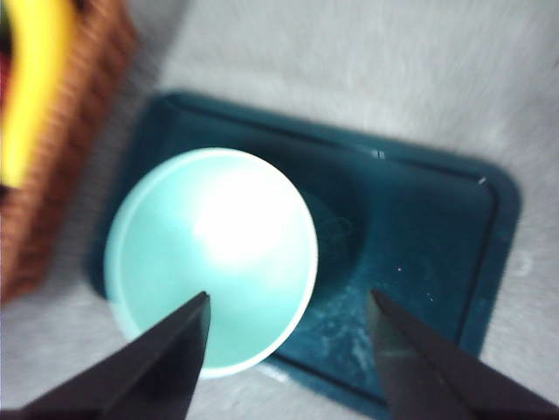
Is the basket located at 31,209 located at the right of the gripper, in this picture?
Nope.
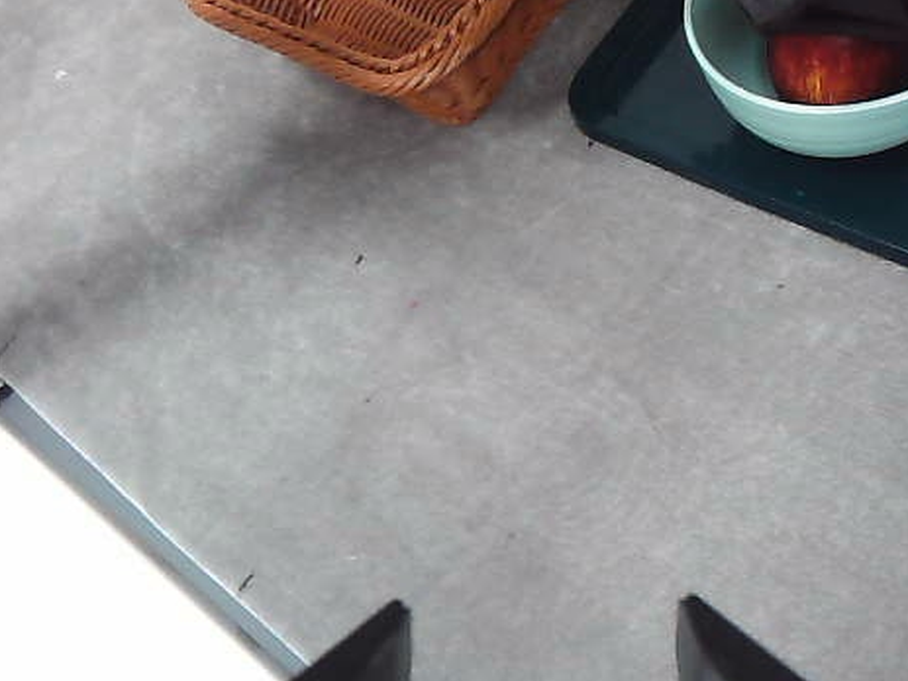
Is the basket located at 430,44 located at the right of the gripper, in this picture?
Nope.
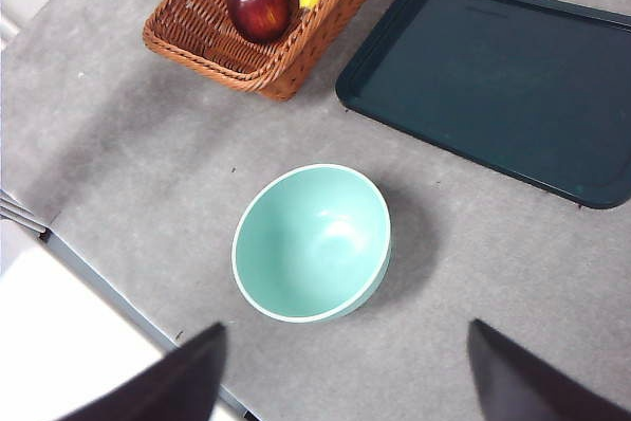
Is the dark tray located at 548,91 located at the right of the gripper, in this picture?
Yep.
